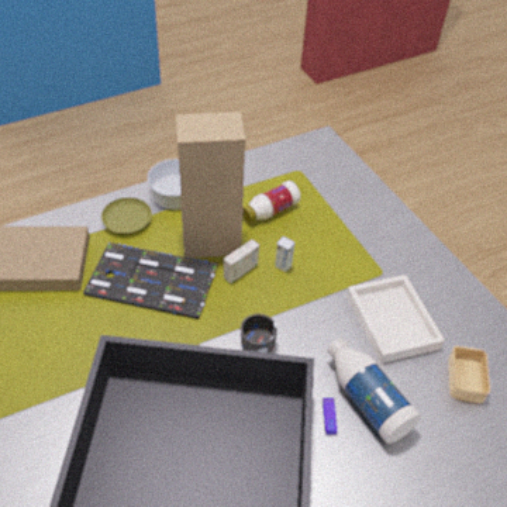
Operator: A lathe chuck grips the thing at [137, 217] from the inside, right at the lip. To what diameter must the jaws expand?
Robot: 85 millimetres
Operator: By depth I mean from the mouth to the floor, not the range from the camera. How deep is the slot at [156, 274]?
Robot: 4 millimetres
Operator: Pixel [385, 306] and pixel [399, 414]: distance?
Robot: 221 millimetres
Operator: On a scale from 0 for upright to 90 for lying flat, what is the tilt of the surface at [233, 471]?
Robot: 90 deg
